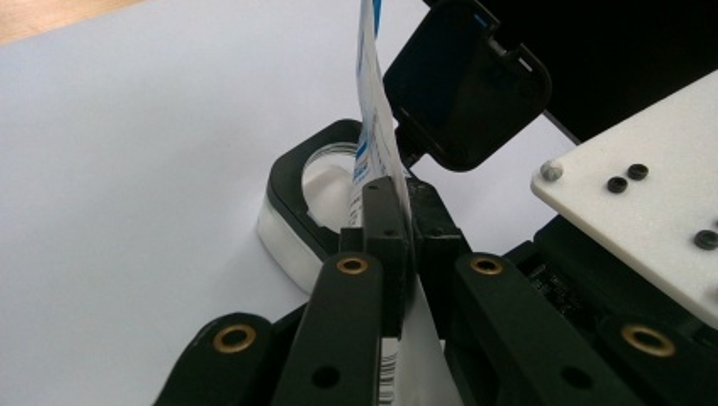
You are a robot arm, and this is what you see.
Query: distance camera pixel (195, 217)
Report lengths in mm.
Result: Roughly 243 millimetres
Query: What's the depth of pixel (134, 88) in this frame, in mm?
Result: Roughly 265 millimetres
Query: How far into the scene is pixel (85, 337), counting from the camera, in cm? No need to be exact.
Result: Roughly 20 centimetres
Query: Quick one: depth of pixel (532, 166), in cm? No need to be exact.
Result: Roughly 37 centimetres
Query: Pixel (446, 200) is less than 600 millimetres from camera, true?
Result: Yes
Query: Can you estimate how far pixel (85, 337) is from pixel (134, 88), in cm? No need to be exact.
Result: Roughly 17 centimetres
